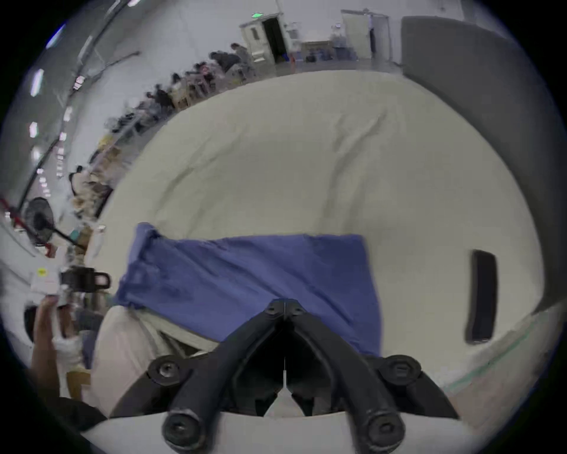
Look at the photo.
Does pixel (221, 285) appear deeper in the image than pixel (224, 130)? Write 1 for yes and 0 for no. 0
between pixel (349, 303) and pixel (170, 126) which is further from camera pixel (170, 126)
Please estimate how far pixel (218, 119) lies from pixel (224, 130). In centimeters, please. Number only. 17.5
